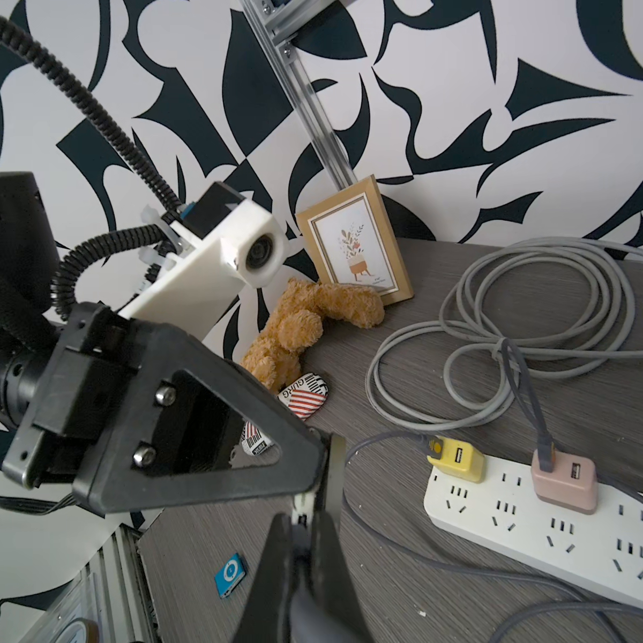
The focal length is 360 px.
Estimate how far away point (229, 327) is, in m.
0.681
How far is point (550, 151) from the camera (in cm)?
43.8
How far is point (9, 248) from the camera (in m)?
0.166
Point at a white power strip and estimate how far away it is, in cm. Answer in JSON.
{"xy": [615, 552], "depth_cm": 27.0}
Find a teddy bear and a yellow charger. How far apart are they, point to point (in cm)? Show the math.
Teddy bear: at (308, 302), depth ≈ 59.8 cm
Yellow charger: at (454, 456), depth ≈ 32.8 cm
Gap in the image plane ≈ 19.7 cm
Depth gap = 59.8 - 32.8 = 27.0 cm
Straight-line distance = √(gap in the image plane² + depth gap²) = √(19.7² + 27.0²) = 33.4 cm
